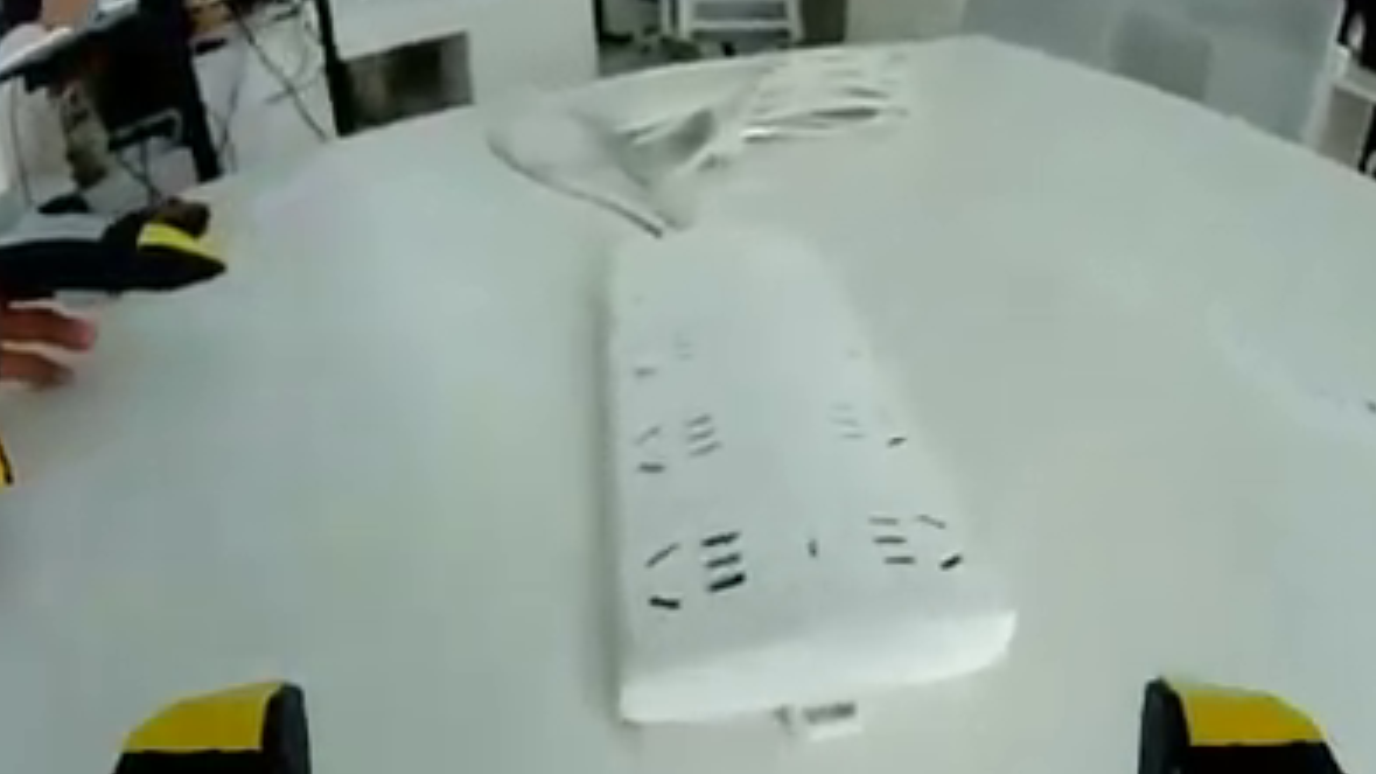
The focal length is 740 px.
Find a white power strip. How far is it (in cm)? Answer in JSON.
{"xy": [800, 572], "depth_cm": 16.2}
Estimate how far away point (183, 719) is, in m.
0.078
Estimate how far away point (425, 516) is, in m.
0.223
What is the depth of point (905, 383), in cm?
27.5
